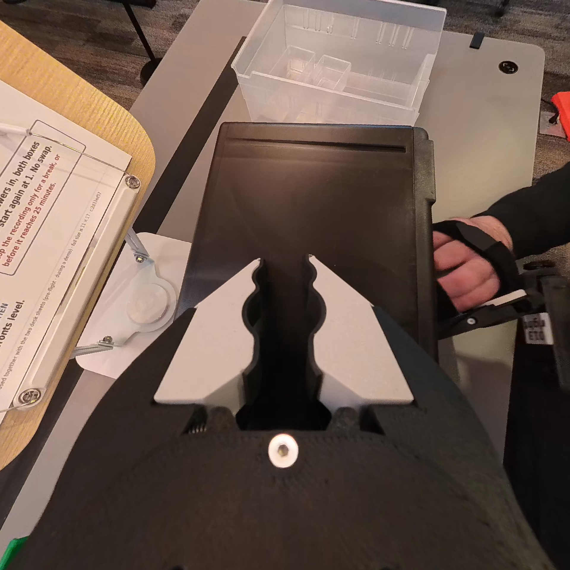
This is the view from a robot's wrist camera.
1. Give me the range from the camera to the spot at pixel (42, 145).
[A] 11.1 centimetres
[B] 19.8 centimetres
[B]
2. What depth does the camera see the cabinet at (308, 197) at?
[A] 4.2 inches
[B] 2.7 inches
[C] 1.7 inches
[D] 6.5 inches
[D]
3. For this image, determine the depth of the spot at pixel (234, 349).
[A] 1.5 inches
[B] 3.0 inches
[B]
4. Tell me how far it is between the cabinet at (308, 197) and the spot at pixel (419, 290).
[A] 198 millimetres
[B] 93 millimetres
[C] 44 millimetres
[B]
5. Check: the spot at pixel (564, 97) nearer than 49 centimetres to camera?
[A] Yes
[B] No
[B]
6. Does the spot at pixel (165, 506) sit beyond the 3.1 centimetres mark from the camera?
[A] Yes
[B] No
[A]
